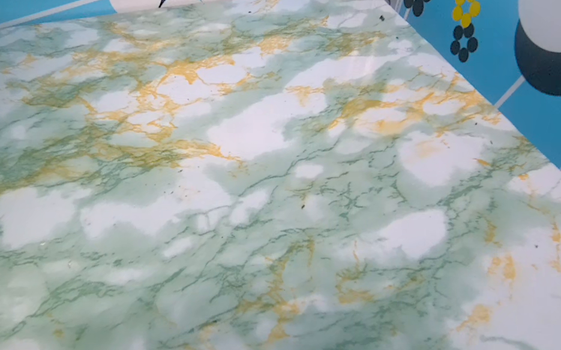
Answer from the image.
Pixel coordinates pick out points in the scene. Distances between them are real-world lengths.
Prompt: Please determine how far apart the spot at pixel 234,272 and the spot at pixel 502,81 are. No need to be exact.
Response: About 291 millimeters.

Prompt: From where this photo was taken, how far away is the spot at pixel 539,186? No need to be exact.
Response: About 259 millimeters.

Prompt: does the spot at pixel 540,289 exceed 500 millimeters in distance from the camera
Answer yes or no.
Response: No.

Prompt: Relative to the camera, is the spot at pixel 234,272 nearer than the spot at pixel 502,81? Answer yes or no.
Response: Yes.

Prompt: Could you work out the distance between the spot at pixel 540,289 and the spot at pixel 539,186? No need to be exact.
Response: About 69 millimeters.

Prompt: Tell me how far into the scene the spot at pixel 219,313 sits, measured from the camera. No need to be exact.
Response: About 185 millimeters.

